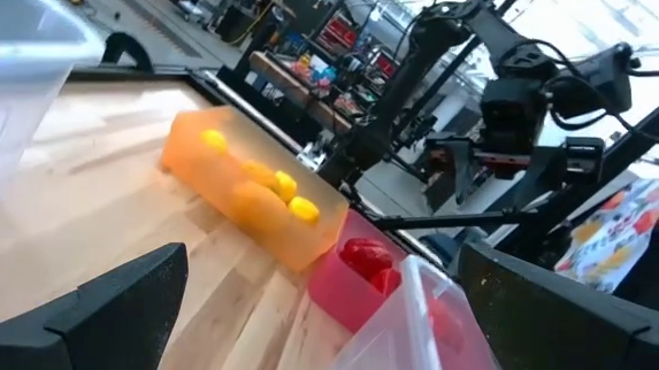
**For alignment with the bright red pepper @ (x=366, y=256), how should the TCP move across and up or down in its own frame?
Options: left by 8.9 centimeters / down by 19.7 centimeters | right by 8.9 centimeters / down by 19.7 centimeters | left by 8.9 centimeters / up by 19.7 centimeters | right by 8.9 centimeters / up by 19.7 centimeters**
right by 8.9 centimeters / down by 19.7 centimeters

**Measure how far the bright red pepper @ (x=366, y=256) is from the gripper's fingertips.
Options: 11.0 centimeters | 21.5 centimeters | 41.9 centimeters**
41.9 centimeters

